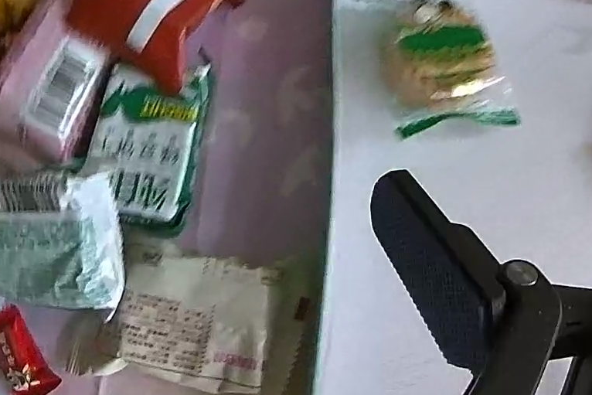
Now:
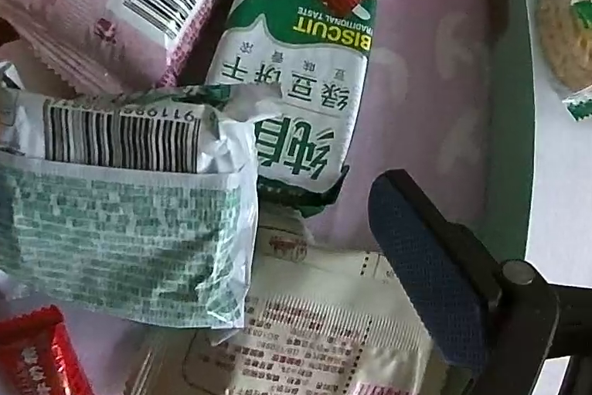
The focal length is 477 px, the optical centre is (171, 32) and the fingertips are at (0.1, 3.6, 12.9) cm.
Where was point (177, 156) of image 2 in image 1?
[50, 203]
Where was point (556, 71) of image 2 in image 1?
[400, 97]
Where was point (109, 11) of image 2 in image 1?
[22, 119]
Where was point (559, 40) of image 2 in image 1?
[399, 70]
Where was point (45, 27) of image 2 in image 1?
out of view
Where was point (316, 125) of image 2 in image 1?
[157, 175]
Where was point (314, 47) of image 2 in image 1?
[155, 122]
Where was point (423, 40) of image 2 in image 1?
[264, 97]
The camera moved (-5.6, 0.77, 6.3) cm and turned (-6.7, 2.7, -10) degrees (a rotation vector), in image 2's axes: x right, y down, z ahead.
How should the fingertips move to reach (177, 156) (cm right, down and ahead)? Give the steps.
Same point in image 1: (50, 203)
Lens distortion: too large to triangulate
Depth by eye ≈ 8.7 cm
Right of the camera = (x − centre x) × depth ÷ focal length = (177 − 171) × 8.7 ÷ 477 = 0.1 cm
Down from the camera = (y − centre y) × depth ÷ focal length = (156 − 32) × 8.7 ÷ 477 = 2.3 cm
From the fingertips = (right, down, depth) − fingertips = (0.1, 2.3, 8.7) − (0.1, 3.6, 12.9) = (0.0, -1.3, -4.2) cm
Would closing now pinch that exact spot? no
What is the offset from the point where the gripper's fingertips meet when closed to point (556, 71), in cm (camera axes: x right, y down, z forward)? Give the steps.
Same point in image 1: (400, 97)
Lens distortion: too large to triangulate
Depth by eye ≈ 13.1 cm
Right of the camera ≈ 14.1 cm
Down from the camera ≈ 1.4 cm
From the fingertips = (right, down, depth) − fingertips = (14.1, 1.4, 13.1) − (0.1, 3.6, 12.9) = (14.0, -2.2, 0.2) cm
Would closing now pinch that exact spot? no
